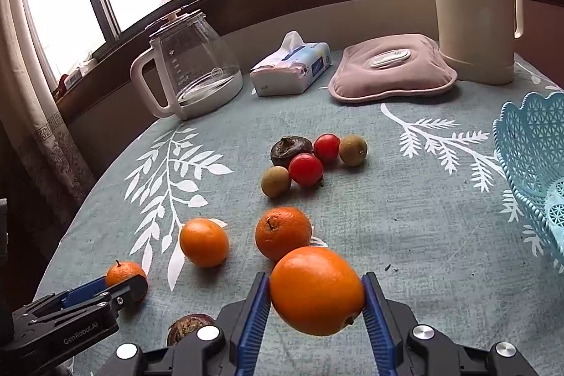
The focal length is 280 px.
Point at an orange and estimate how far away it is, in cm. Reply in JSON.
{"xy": [317, 293], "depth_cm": 10.3}
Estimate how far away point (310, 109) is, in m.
0.34
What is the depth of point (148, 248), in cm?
25.0
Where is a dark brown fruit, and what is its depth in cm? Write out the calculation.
Location: (287, 146)
Edge pixels: (272, 161), (307, 138)
Size in pixels = sqrt((307 - 272)**2 + (161 - 138)**2) = 42 px
Physical size ~ 4.2 cm
Distance = focal length * physical size / size in pixels = 280 * 4.2 / 42 = 28.0 cm
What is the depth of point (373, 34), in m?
0.53
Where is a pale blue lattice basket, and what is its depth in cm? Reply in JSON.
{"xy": [545, 142], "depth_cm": 18.1}
